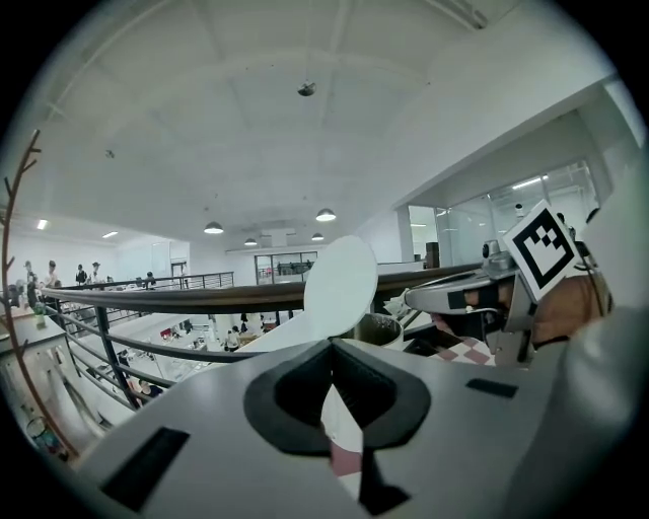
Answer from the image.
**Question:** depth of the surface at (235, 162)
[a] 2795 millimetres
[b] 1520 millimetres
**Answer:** [a] 2795 millimetres

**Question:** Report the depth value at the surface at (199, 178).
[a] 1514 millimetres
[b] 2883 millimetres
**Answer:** [b] 2883 millimetres

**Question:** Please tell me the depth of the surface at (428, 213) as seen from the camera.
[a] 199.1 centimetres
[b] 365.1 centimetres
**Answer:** [b] 365.1 centimetres

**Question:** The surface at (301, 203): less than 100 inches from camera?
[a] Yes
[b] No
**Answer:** [b] No

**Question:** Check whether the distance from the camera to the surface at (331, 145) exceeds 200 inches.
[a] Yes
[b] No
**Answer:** [b] No

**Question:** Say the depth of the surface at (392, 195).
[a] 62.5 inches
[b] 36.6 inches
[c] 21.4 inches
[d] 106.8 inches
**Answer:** [d] 106.8 inches

